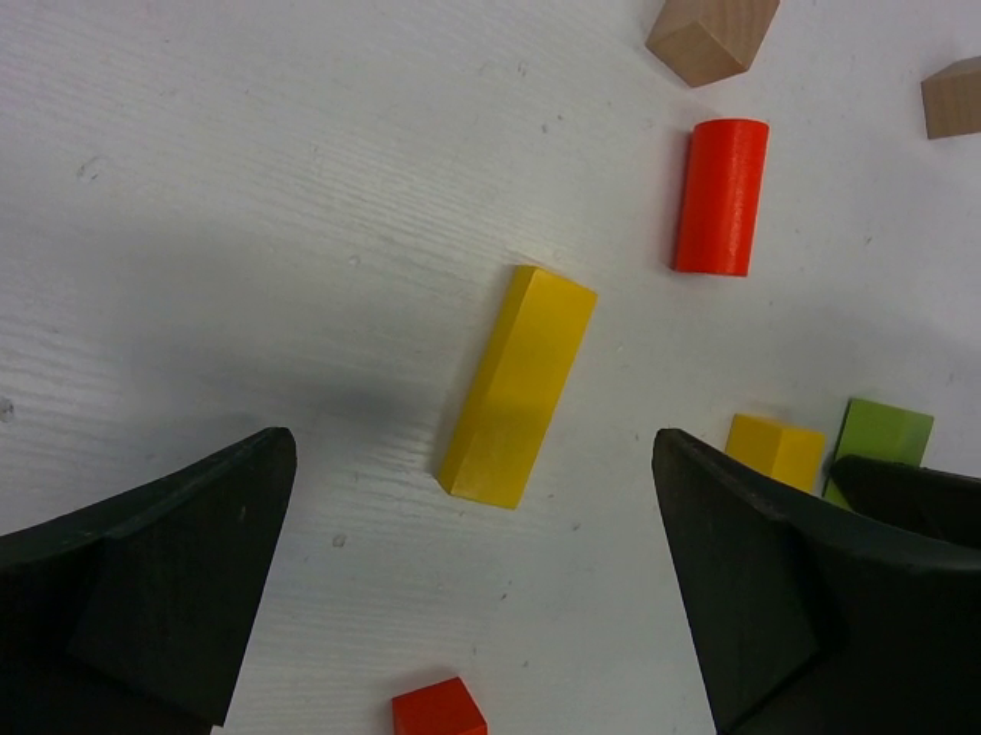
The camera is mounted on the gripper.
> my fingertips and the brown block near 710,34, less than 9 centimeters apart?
Nope
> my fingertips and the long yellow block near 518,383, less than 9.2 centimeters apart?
Yep
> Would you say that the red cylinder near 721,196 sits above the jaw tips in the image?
Yep
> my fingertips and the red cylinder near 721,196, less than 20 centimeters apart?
Yep
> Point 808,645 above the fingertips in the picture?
Nope
